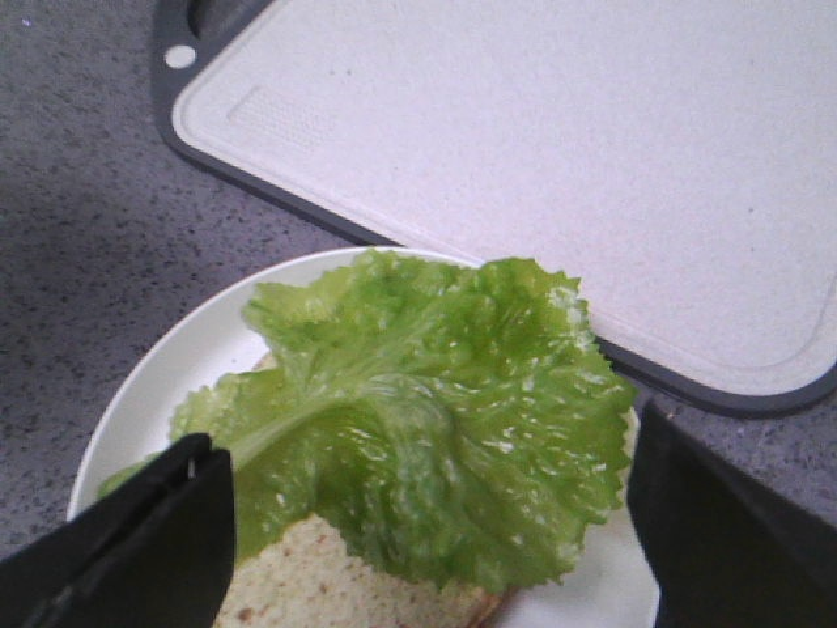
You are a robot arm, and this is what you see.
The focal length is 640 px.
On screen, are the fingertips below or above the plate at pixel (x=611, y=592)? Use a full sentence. The fingertips appear above the plate at pixel (x=611, y=592) in the shot.
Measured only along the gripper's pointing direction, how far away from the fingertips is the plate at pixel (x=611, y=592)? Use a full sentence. Depth-wise, along the approach, the plate at pixel (x=611, y=592) lies in front of the fingers by 0.050m.
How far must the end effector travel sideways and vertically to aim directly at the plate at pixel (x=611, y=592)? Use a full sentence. In its own frame, the gripper should go toward the plate at pixel (x=611, y=592) by 0.054m right and 0.076m down.
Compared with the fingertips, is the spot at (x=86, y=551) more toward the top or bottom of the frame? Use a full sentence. The spot at (x=86, y=551) is closer to the bottom edge than the fingertips.
